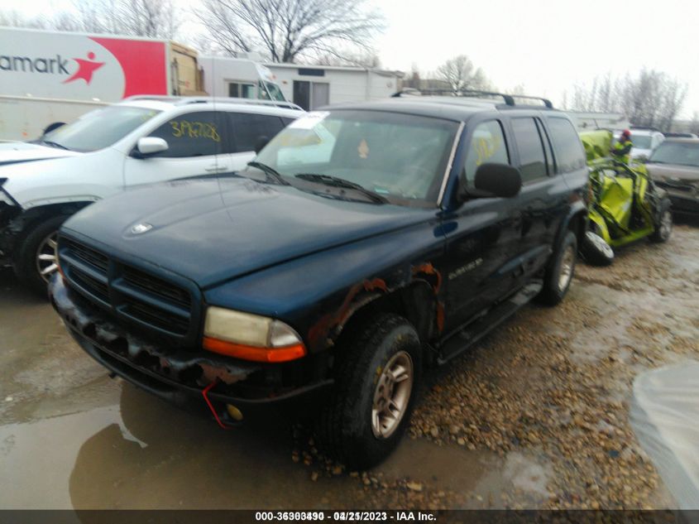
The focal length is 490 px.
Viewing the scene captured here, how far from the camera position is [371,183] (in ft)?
10.3

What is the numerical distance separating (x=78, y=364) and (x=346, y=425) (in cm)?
225

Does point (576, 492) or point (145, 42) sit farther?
point (145, 42)

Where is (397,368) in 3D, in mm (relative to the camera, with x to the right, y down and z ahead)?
(268, 596, 2736)

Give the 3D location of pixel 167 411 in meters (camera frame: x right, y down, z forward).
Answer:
(-1.13, 0.92, 3.03)

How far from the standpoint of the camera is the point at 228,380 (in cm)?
206

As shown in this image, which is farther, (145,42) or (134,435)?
(145,42)

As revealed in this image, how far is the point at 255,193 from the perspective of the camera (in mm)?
3031

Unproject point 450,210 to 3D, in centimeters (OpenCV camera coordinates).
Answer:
(62, -32, 302)

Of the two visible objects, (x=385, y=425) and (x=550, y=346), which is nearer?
(x=385, y=425)

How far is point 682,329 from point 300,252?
14.9 ft

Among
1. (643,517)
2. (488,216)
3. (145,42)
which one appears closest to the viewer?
(643,517)

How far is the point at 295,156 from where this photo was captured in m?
3.63

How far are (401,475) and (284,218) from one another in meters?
1.54

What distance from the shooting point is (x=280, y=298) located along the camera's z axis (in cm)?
205

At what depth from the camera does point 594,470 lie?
2846 mm

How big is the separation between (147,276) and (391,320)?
4.04 ft

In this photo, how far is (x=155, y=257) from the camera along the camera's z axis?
2236mm

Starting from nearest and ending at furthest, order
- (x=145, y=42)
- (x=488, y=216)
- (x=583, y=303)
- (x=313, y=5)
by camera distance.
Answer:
(x=488, y=216) → (x=583, y=303) → (x=145, y=42) → (x=313, y=5)

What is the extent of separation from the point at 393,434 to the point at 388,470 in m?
0.20

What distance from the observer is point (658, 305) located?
5.68 m

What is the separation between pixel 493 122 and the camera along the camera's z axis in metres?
3.64

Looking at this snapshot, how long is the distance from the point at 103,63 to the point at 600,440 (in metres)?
11.9
